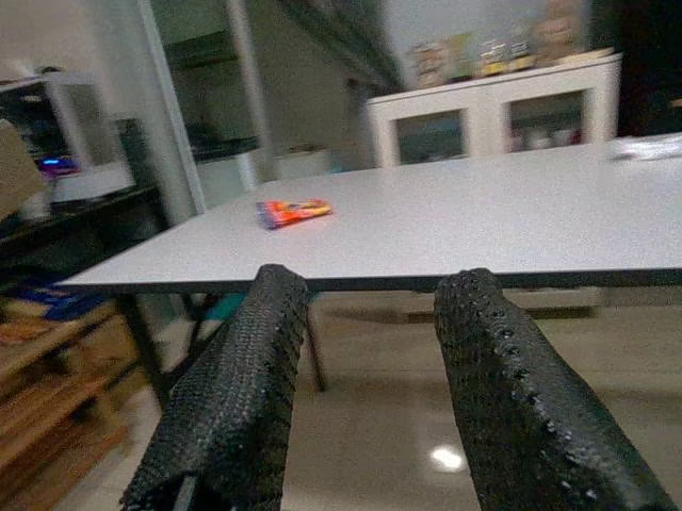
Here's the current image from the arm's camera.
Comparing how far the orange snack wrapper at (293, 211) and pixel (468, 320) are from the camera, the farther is the orange snack wrapper at (293, 211).
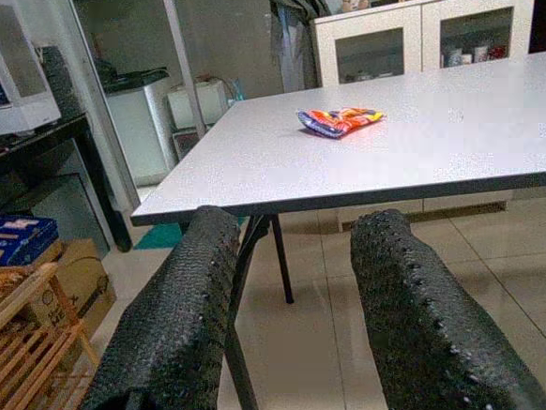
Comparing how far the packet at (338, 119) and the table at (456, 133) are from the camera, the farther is the packet.
